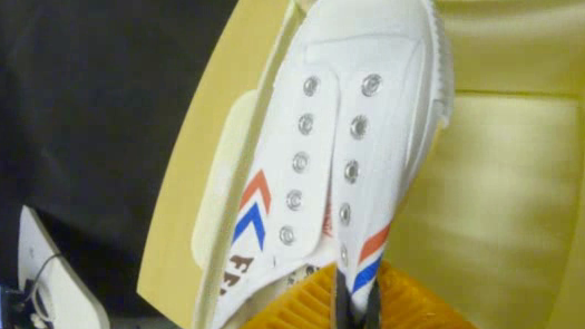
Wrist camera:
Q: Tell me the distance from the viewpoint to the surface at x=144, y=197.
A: 865 millimeters
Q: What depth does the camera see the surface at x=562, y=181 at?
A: 217 millimeters
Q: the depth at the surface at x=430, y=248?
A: 264 millimeters
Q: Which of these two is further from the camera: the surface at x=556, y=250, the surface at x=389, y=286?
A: the surface at x=556, y=250
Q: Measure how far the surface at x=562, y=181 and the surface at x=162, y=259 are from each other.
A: 447 millimeters
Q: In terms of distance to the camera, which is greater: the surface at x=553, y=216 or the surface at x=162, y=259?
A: the surface at x=162, y=259
